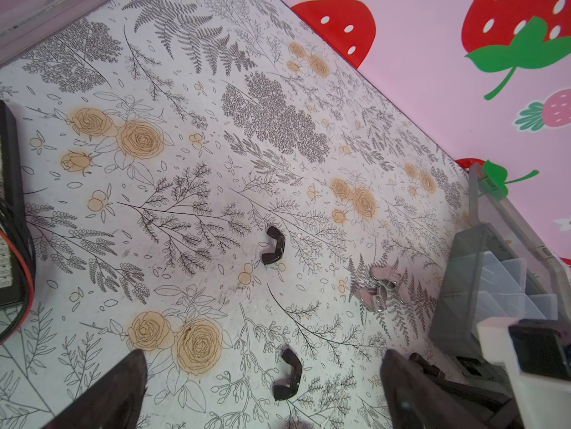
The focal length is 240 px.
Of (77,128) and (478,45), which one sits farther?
(478,45)

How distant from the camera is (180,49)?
0.280 metres

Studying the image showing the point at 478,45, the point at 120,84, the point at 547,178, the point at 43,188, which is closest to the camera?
the point at 43,188

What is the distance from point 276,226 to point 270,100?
0.165 meters

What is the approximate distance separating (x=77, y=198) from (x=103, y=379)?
16.7 centimetres

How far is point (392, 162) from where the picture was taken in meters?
0.411

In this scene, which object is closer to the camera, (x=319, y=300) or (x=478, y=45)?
(x=319, y=300)

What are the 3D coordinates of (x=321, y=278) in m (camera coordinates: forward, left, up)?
(0.269, -0.038, -0.067)

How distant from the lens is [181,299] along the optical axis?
19.4cm

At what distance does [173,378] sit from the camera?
0.568 feet

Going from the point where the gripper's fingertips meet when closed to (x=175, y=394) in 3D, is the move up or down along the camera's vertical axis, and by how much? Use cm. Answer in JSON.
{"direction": "down", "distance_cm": 7.3}

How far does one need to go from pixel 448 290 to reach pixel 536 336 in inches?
6.74

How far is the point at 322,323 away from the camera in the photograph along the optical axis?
0.252 m

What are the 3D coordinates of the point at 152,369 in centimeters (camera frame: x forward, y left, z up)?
(16.9, 10.0, -10.9)

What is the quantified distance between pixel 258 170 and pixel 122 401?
0.758 ft

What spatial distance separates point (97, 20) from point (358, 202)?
354mm

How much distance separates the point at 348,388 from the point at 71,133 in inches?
13.42

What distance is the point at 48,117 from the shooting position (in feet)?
0.622

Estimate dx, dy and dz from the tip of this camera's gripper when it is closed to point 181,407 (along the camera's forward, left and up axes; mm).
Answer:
(79, 70, -82)

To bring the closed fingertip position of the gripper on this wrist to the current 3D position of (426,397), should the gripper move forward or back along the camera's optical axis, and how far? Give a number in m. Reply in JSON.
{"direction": "back", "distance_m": 0.021}

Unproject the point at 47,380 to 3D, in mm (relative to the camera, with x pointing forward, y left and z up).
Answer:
(140, 155, -101)

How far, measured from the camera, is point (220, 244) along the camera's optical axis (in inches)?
8.91

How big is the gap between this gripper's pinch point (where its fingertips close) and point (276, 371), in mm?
145

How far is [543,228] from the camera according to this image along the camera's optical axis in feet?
2.013

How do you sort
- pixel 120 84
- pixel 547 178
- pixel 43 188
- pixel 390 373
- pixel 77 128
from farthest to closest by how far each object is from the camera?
1. pixel 547 178
2. pixel 120 84
3. pixel 77 128
4. pixel 43 188
5. pixel 390 373

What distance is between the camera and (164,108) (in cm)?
24.4

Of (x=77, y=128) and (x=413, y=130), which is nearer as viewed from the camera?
(x=77, y=128)
